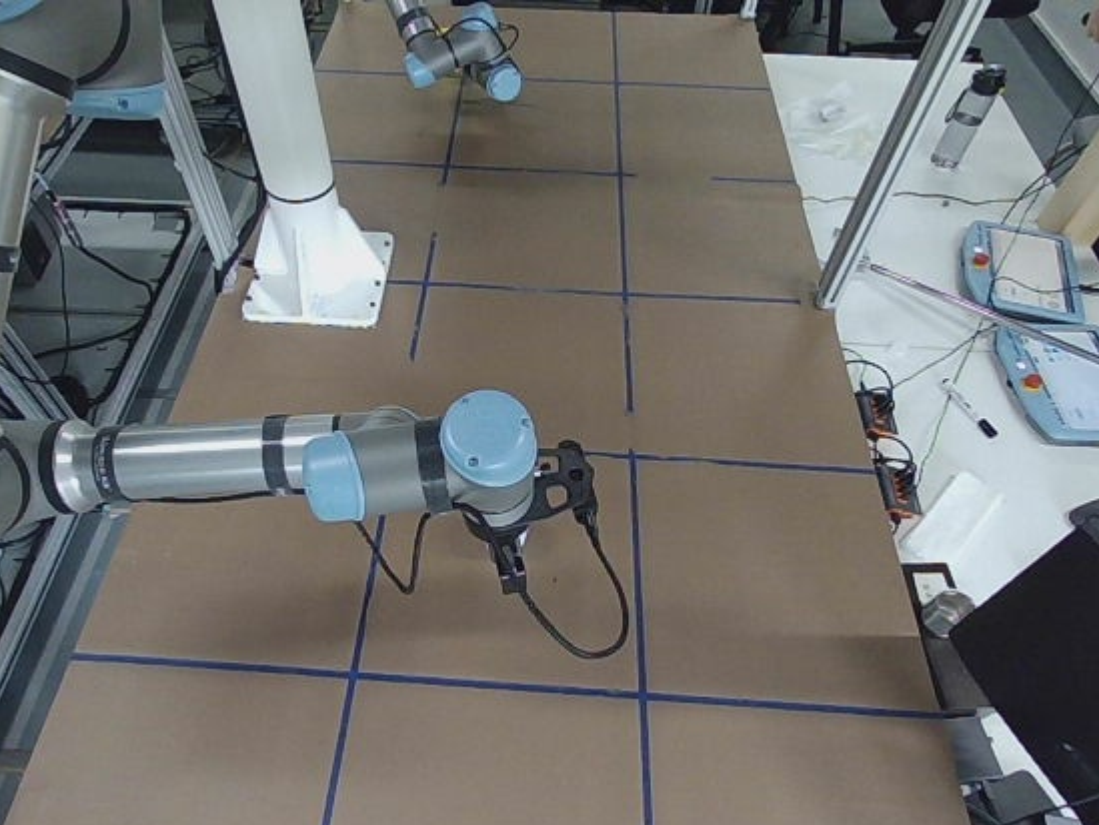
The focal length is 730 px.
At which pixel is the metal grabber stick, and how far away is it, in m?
(921, 287), 1.630 m
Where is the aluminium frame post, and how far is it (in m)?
(953, 35), 1.016 m
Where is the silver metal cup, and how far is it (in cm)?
(945, 609), 110.0 cm
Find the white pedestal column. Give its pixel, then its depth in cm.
(311, 263), 137.1 cm
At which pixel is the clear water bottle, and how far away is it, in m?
(971, 107), 1.811 m
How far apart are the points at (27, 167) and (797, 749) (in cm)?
105.4
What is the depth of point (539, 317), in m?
1.43
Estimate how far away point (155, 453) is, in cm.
71.6
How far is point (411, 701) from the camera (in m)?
1.00
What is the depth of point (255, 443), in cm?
72.3
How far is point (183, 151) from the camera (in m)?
1.24
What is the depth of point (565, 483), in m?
0.73
